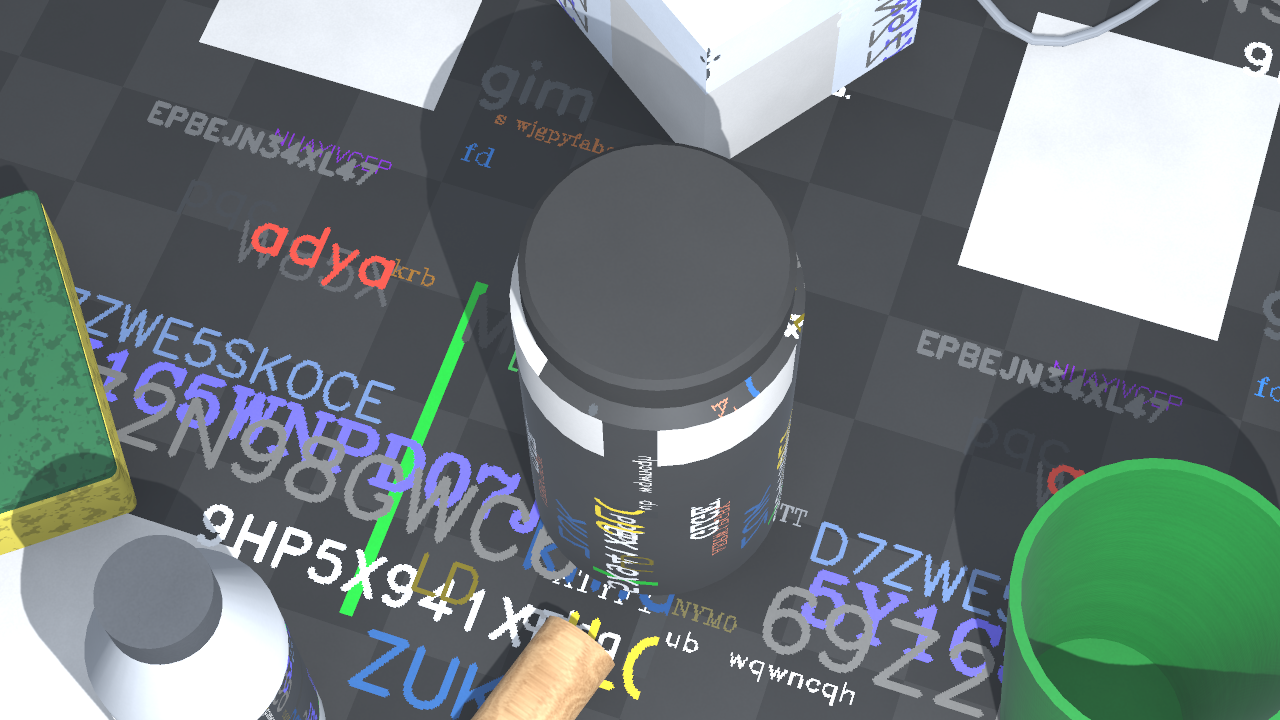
Find the distance between point (x=898, y=108) and the camera. Roughly is fine. 78 cm
distance from camera to the bottle @ (x=192, y=639)? Roughly is fine. 57 cm
What's farther from the viewpoint: the jar @ (x=657, y=363) or point (x=1177, y=176)? point (x=1177, y=176)
how far away is point (x=279, y=241) from the bottle @ (x=192, y=639)
Roughly is fine. 22 cm
What is the distance between the camera and point (x=540, y=631)? Roughly is fine. 68 cm
I'm wondering how far point (x=830, y=83) is from the jar @ (x=657, y=363). Roughly is fine. 23 cm
Taking point (x=1270, y=672) as the reference, how far behind it is point (x=830, y=83) in depth? Roughly is fine. 16 cm
Which of point (x=1223, y=543) and point (x=279, y=241) is the camera farther from? point (x=279, y=241)
